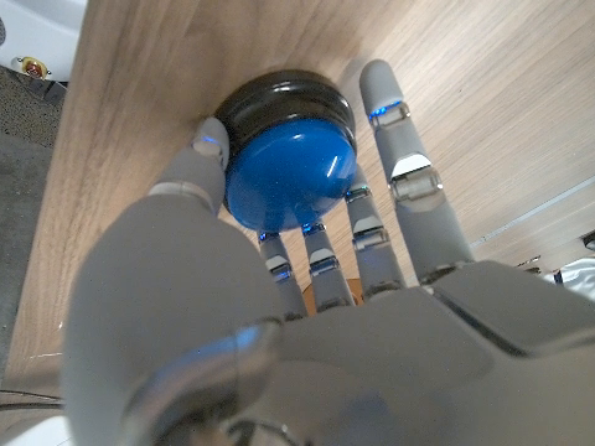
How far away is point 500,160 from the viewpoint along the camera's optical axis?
10.30 inches

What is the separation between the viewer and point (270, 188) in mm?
137

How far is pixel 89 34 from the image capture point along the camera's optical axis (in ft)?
0.313

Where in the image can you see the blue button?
(289, 167)

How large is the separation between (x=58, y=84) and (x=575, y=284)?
2059 mm

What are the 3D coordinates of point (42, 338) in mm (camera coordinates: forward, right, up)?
(252, -269, -112)

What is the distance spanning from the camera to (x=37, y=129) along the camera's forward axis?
0.910m

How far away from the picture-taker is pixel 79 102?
0.110 meters

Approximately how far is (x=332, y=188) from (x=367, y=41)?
6.4cm

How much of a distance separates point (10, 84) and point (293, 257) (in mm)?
1154

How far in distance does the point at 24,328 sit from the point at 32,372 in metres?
0.147

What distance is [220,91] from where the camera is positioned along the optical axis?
0.129 meters

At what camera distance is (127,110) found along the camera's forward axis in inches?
4.71

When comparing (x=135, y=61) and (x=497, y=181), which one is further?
(x=497, y=181)

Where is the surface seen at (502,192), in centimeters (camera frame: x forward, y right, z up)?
(31.5, 20.7, 2.8)

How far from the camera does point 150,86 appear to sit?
0.116 m

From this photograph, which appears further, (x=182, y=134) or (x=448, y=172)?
(x=448, y=172)
